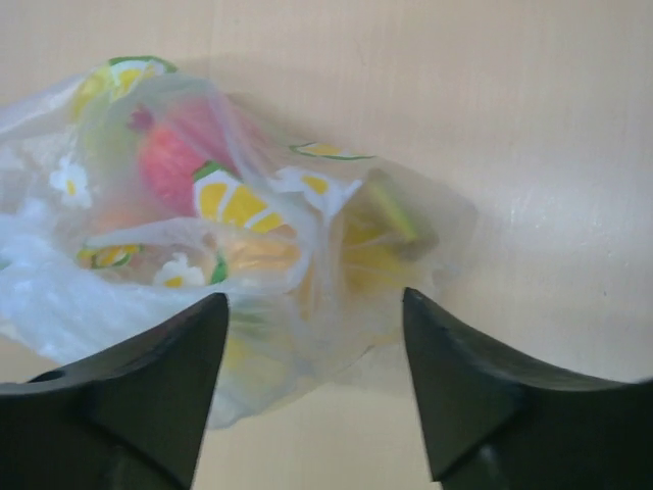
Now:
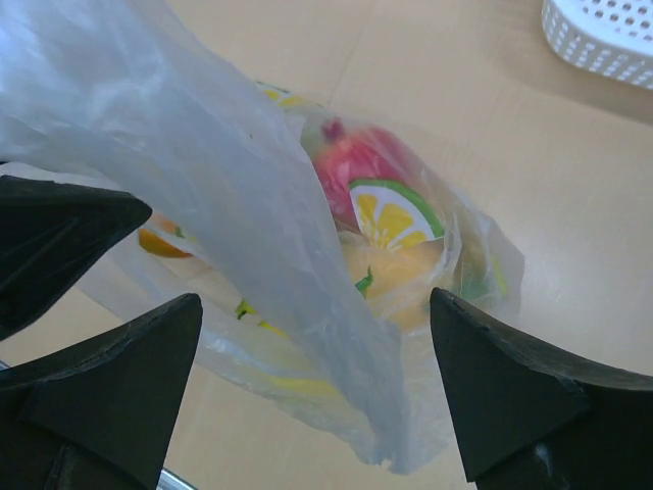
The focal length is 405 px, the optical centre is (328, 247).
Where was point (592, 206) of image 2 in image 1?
[538, 73]
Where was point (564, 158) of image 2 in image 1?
[485, 30]
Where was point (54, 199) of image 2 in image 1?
moved
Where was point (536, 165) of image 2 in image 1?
[454, 51]
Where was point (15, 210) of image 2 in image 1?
moved
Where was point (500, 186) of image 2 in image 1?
[420, 91]
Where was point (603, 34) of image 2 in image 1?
out of view
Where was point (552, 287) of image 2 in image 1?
[522, 187]
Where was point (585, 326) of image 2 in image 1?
[579, 221]
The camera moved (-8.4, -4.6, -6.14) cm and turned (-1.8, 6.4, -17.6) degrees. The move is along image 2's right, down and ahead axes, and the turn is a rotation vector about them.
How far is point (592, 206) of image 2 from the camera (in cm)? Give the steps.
Same point in image 1: (538, 73)
Lens distortion: small
Without the rotation = (538, 73) rotated by (1.8, -6.4, 17.6) degrees = (528, 130)
Disparity in y = 130 − 206 = -76 px
Pixels from centre = 130 − 247 = -117 px
Depth = (focal length × move down − pixels from centre × move ahead) / disparity = (405 × (-4.6) − (-117) × (-6.14)) / (-76) = (-1863 − 718.38) / (-76) = -2581.38 / (-76) = 34.0 cm
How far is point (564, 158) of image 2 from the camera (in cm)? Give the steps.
Same point in image 1: (485, 30)
Lens distortion: small
Without the rotation = (485, 30) rotated by (1.8, -6.4, 17.6) degrees = (495, 73)
Disparity in y = 73 − 158 = -85 px
Pixels from centre = 73 − 247 = -174 px
Depth = (focal length × move down − pixels from centre × move ahead) / disparity = (405 × (-4.6) − (-174) × (-6.14)) / (-85) = (-1863 − 1068.36) / (-85) = -2931.36 / (-85) = 34.5 cm
